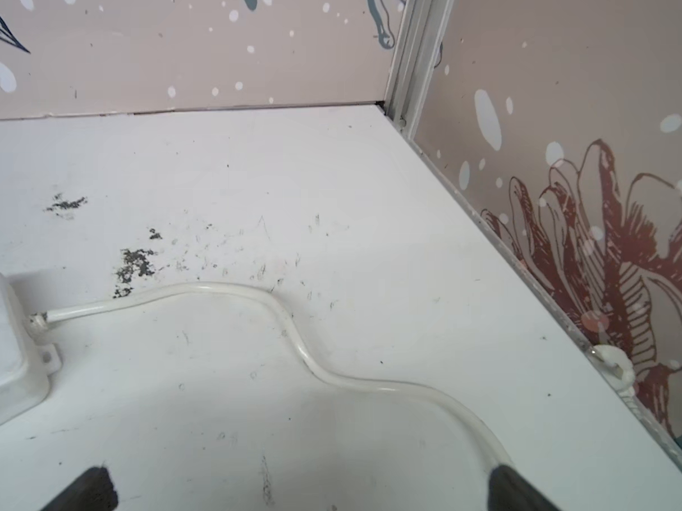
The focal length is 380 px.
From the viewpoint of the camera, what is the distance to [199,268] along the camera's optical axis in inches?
10.21

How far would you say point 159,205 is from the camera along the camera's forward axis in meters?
0.297

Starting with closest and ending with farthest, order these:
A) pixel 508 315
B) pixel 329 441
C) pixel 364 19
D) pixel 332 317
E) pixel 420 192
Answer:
pixel 329 441 < pixel 332 317 < pixel 508 315 < pixel 420 192 < pixel 364 19

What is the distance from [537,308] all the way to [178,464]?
25.4 cm

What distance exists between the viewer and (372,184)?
0.365 meters

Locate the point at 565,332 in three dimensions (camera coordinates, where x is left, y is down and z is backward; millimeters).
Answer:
(-152, 51, -278)

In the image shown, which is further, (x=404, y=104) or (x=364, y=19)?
(x=404, y=104)

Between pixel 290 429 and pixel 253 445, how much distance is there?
2.1 cm

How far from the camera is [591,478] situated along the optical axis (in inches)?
8.26

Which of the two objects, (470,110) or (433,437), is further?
(470,110)

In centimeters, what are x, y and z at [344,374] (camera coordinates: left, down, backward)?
(-0.1, 6.6, -22.4)

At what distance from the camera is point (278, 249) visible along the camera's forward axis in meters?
0.285

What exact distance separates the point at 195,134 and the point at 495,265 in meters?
0.305

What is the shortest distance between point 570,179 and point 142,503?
0.361 metres

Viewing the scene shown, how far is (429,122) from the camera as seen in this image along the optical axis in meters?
0.508

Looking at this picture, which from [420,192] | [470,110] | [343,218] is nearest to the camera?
[343,218]

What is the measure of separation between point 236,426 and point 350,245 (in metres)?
0.157

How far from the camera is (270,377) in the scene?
0.702 ft

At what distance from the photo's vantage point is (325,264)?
284mm

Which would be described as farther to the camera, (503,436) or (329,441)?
(503,436)

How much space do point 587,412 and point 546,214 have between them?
0.569 feet

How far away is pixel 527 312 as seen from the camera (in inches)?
11.22

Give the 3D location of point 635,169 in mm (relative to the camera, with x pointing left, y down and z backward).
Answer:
(-198, -54, -284)
